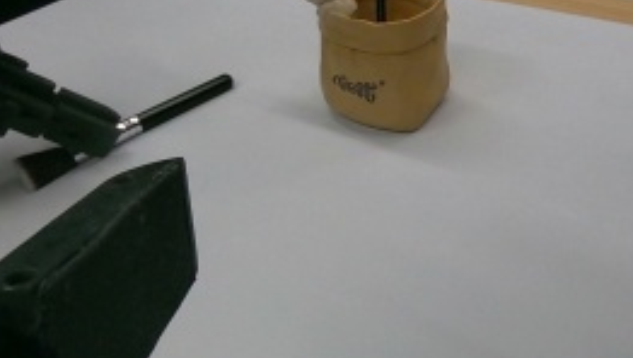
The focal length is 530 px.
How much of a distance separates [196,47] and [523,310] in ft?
1.173

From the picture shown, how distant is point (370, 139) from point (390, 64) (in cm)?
5.4

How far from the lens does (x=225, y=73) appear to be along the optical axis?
1.395 feet

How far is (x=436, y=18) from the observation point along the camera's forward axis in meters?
0.284

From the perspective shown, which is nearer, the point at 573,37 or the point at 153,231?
the point at 153,231

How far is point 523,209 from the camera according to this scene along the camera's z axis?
0.262 meters

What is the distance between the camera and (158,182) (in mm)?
83

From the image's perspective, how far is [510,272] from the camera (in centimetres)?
23.6

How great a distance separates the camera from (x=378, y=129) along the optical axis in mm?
334

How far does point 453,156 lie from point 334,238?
0.088 m

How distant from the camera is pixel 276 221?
0.954ft

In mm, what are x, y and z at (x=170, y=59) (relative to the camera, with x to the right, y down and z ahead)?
(-122, -102, 461)

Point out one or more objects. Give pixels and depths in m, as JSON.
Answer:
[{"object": "tan cup", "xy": [385, 59], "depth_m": 0.292}, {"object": "brush", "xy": [177, 100], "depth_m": 0.387}]

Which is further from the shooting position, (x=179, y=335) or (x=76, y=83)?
(x=76, y=83)

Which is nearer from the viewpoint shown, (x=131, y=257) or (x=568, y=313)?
(x=131, y=257)

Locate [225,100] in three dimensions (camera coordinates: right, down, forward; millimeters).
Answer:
(-64, -58, 394)

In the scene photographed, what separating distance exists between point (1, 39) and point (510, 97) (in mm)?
489

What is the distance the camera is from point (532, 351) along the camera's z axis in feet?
0.677
